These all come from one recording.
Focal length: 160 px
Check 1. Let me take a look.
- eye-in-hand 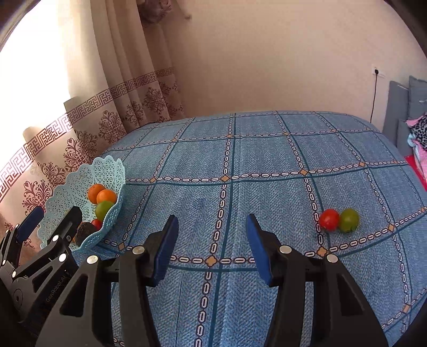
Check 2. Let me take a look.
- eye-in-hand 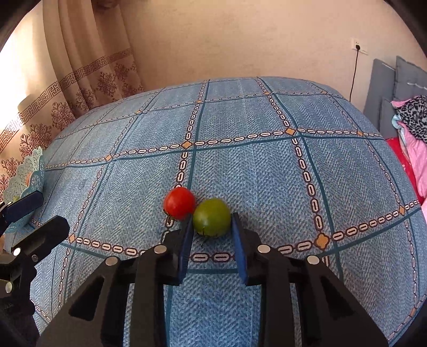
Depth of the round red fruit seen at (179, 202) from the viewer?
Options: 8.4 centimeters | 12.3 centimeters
12.3 centimeters
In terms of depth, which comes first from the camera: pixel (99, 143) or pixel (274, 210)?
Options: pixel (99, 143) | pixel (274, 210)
pixel (274, 210)
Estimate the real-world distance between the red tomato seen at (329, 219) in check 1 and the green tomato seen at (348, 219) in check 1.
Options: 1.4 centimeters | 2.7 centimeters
2.7 centimeters
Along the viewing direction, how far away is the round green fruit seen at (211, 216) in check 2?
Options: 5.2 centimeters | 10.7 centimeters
10.7 centimeters
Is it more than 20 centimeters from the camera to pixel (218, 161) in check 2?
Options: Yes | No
No
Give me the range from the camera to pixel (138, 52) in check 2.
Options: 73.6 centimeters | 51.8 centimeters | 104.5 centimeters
73.6 centimeters
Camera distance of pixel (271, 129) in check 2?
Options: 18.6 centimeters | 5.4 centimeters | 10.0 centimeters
18.6 centimeters
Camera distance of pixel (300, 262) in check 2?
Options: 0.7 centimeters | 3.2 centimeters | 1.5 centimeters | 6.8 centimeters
6.8 centimeters
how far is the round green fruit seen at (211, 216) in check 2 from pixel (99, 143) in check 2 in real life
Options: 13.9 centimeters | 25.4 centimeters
25.4 centimeters
